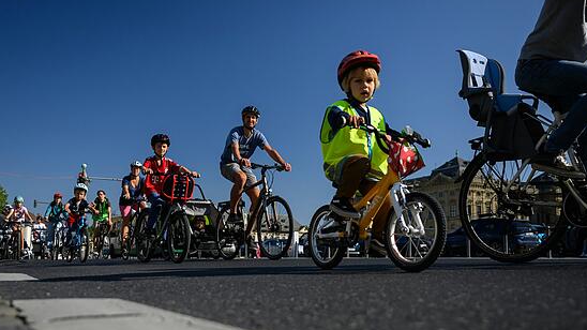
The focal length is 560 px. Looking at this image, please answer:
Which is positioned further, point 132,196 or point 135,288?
point 132,196

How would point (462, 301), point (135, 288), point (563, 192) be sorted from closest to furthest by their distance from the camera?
point (462, 301), point (135, 288), point (563, 192)

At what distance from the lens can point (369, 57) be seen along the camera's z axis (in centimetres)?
562

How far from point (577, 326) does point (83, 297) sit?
2.45 meters

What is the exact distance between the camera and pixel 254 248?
9809 mm

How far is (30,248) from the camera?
60.3ft

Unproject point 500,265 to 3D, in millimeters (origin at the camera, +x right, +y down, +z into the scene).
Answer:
(2035, 986, 5528)

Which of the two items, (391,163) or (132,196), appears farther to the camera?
(132,196)

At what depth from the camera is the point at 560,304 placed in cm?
216

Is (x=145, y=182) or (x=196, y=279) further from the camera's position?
(x=145, y=182)

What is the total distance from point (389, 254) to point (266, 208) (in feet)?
14.9

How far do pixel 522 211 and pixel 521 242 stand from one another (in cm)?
28

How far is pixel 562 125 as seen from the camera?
432 cm

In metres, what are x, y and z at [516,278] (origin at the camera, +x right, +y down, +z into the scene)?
(1.37, 0.69, 3.45)

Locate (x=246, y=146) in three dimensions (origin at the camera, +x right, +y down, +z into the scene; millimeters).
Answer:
(-796, -318, 9451)

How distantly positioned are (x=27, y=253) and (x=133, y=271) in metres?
15.5

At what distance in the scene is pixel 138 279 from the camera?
4441mm

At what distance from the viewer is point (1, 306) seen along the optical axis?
248 cm

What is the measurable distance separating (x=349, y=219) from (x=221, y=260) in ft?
16.3

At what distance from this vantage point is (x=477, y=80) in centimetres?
543

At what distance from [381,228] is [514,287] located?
214cm

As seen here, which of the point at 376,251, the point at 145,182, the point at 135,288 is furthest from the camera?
the point at 145,182

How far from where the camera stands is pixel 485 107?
5.17 metres
